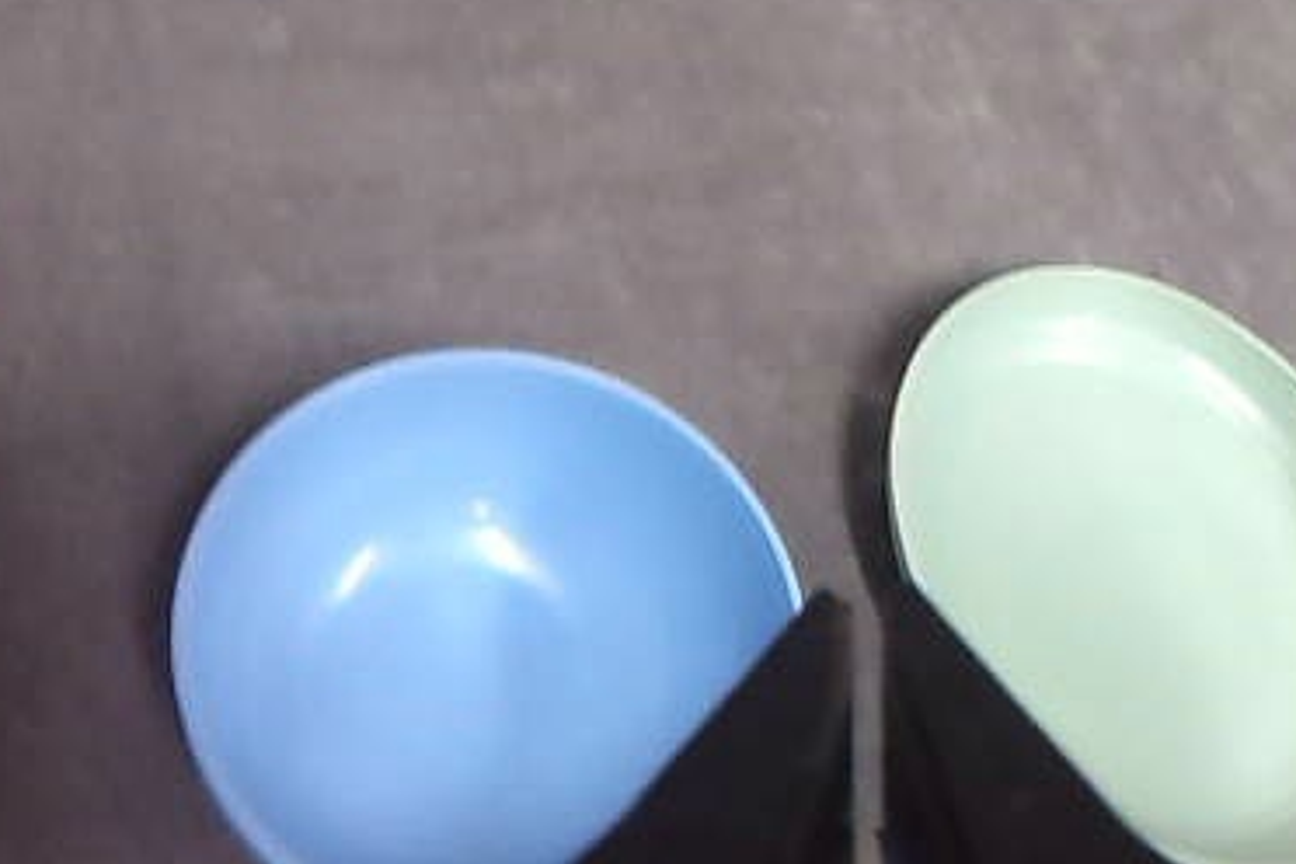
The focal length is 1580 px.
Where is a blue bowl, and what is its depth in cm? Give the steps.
Position in the image: (475, 583)
Endpoints: (236, 827), (658, 406)
Size in pixels = √((658 − 236)² + (827 − 406)²) = 596 px
Physical size ≈ 13.5 cm
Distance from the camera = focal length × physical size / size in pixels = 1580 × 13.5 / 596 = 35.8 cm
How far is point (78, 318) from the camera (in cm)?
39.2
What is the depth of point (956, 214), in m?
0.56
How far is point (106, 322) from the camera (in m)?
0.40
